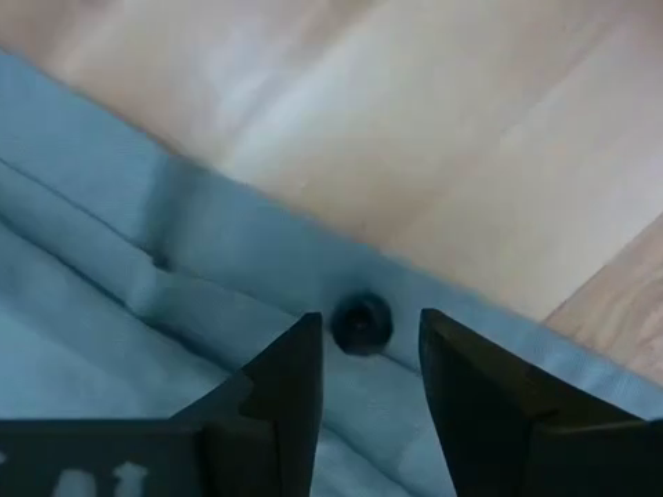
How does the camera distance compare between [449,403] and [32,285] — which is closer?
[449,403]

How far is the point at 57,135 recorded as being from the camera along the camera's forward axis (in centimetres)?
10.6

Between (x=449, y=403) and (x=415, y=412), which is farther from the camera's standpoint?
(x=415, y=412)

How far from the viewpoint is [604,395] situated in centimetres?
11.7

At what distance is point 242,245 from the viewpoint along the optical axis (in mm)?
112

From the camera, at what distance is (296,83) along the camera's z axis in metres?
0.11

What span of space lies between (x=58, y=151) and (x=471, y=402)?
107mm

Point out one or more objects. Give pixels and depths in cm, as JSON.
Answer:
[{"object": "small dark berry", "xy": [362, 322], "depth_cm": 11.4}]

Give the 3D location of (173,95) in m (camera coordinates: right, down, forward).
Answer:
(-0.038, -0.037, 0.108)

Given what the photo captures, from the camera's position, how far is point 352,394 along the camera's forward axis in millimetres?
117

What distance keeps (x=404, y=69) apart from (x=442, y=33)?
0.01 m

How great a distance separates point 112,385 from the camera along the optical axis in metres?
0.11

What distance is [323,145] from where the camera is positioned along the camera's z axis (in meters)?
0.11

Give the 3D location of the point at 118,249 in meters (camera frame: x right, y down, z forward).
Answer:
(-0.053, 0.000, 0.111)

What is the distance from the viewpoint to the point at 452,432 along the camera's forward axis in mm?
85

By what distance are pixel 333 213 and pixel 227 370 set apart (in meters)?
0.05

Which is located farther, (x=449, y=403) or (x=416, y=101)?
(x=416, y=101)

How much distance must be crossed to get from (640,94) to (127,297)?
137 millimetres
